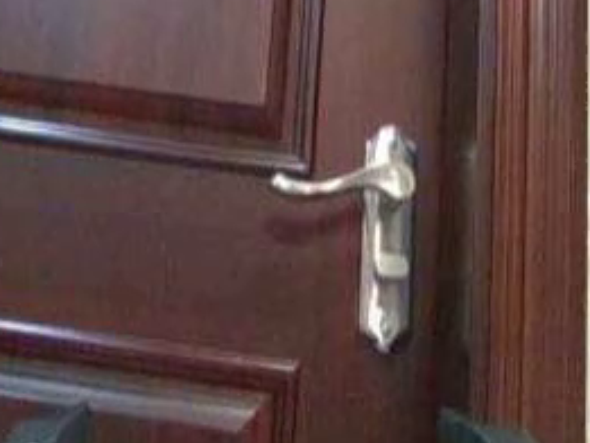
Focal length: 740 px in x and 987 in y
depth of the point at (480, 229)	571 mm
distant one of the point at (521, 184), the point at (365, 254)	The point at (365, 254)
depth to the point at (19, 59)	647 mm
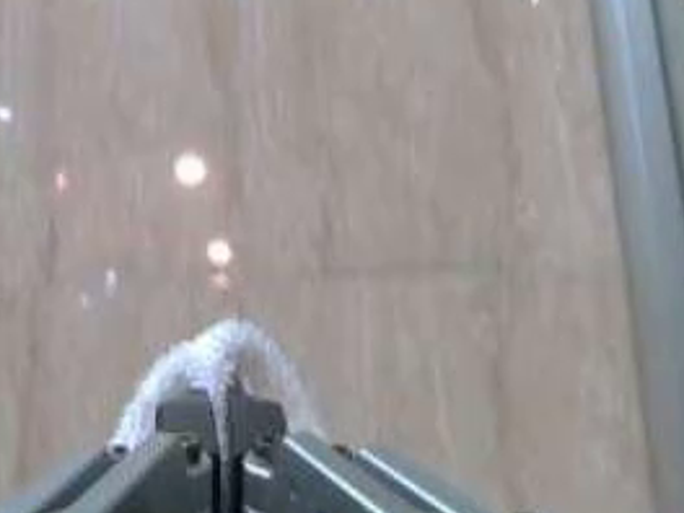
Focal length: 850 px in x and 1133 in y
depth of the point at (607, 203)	640 mm
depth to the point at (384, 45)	648 mm
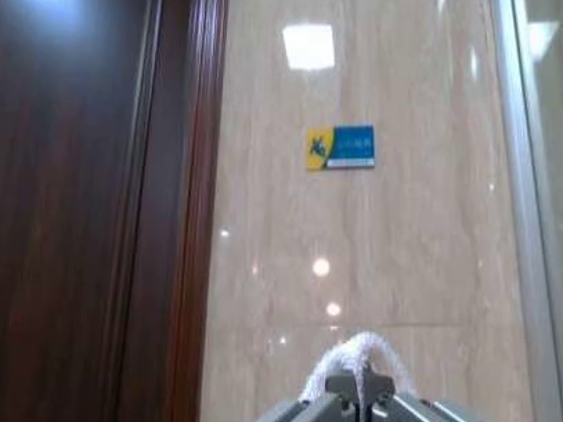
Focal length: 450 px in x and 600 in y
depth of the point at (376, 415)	171 mm
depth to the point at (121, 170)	973 mm
